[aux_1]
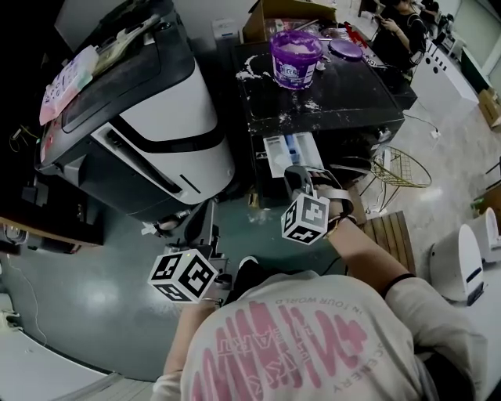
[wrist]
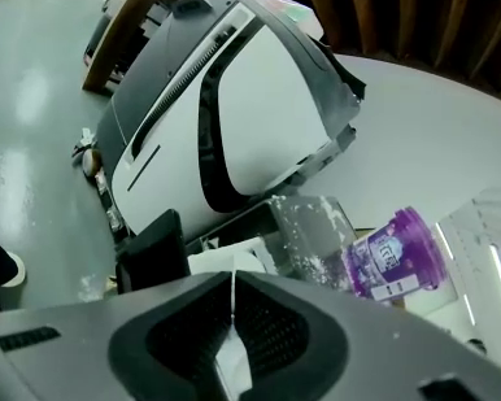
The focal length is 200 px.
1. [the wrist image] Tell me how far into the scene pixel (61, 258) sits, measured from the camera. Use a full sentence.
The distance between the lens and pixel (61, 258) is 59.3 cm.
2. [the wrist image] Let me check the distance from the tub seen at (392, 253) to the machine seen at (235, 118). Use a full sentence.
From the tub seen at (392, 253) to the machine seen at (235, 118) it is 42.4 cm.
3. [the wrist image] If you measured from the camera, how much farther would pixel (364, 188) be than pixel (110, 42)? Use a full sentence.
Pixel (364, 188) is more remote from the camera than pixel (110, 42) by 56.3 cm.
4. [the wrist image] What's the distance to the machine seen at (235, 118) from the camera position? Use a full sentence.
Seen from the camera, the machine seen at (235, 118) lies at a depth of 43.2 cm.
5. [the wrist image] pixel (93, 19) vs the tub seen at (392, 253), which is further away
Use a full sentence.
For pixel (93, 19) versus the tub seen at (392, 253), the deeper object is pixel (93, 19).
